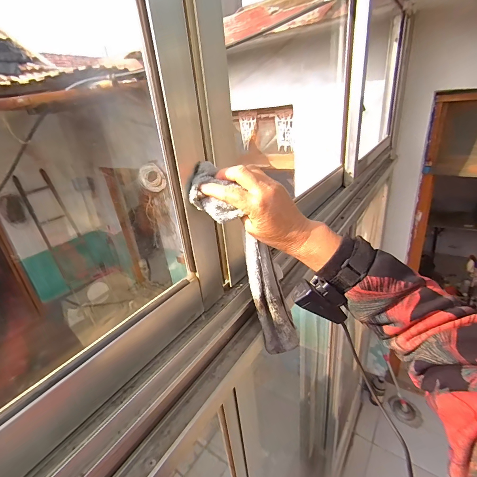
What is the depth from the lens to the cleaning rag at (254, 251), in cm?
41.8
